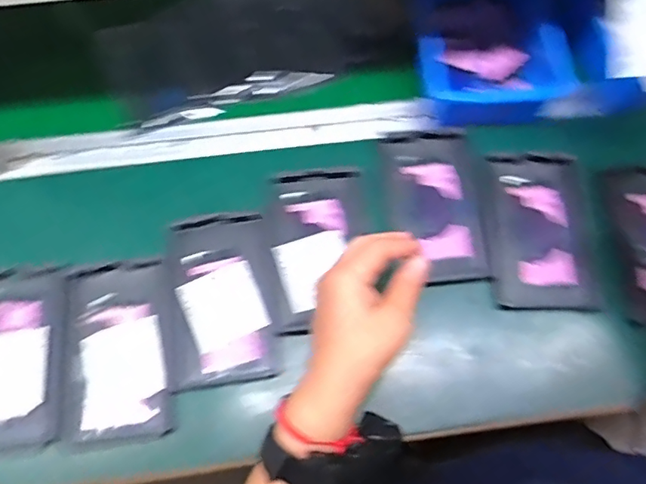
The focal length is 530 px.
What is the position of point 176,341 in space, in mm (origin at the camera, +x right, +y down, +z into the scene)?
(-131, 89, 480)

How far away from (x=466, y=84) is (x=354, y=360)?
34.5 centimetres

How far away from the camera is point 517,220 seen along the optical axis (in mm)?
510

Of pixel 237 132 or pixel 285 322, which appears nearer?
pixel 285 322

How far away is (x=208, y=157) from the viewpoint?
54.7 centimetres

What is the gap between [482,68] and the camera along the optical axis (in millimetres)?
574

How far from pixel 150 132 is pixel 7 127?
164mm

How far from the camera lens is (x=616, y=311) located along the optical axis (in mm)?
467

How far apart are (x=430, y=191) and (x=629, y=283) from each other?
0.685 feet

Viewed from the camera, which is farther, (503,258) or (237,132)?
(237,132)

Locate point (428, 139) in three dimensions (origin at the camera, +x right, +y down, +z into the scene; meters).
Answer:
(0.107, -0.104, 0.529)

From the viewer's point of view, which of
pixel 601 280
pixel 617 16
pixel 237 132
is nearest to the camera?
pixel 617 16

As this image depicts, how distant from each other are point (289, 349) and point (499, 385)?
19.0 cm

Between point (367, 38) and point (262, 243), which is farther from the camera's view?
point (367, 38)

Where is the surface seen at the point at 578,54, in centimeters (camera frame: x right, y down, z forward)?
(26.7, -19.6, 53.7)

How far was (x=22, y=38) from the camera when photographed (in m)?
0.56

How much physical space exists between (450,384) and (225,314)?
212mm

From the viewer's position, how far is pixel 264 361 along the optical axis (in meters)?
0.47

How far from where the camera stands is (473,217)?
512 millimetres

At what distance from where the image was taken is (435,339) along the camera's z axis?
47.2 centimetres

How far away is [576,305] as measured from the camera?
18.60 inches

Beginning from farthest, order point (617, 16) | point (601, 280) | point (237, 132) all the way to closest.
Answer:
point (237, 132) > point (601, 280) > point (617, 16)

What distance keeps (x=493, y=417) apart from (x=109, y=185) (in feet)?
1.43
